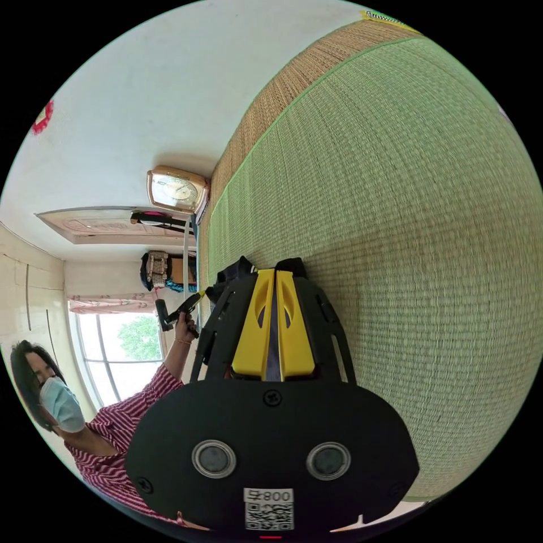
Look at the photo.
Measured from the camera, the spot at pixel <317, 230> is 27.8 centimeters away.
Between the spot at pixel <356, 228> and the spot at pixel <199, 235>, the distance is 137.5 centimeters.
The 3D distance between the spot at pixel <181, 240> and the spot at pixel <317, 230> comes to 293.2 centimeters.
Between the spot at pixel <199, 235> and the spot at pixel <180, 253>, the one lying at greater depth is the spot at pixel <180, 253>.
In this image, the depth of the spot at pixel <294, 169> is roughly 31.7 centimeters.
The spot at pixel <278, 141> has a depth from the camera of 35.9 centimeters.
